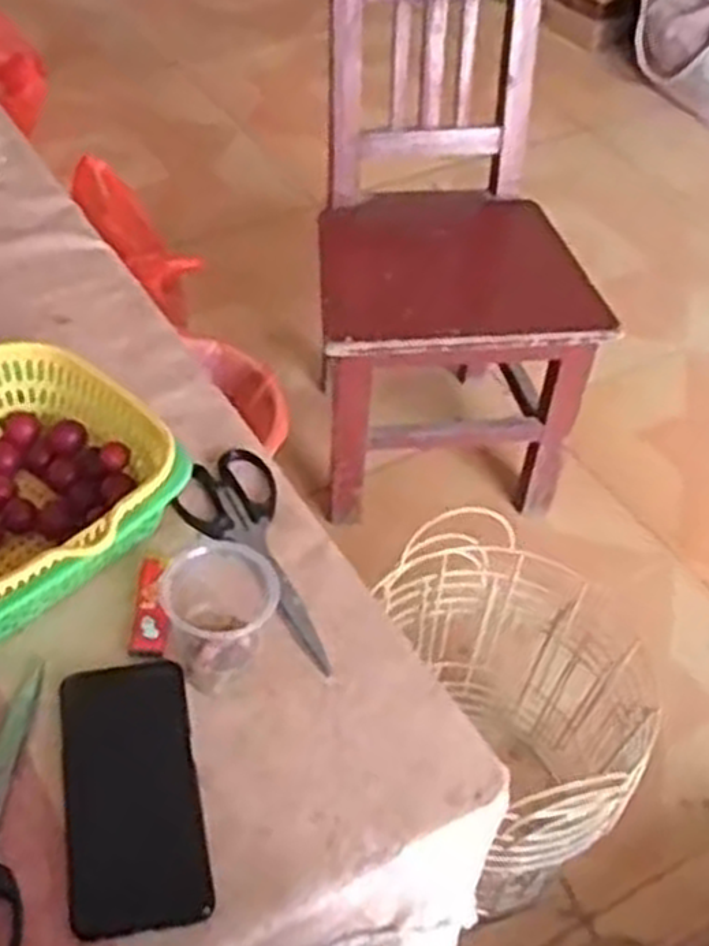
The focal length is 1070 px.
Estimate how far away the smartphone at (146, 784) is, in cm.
61.9
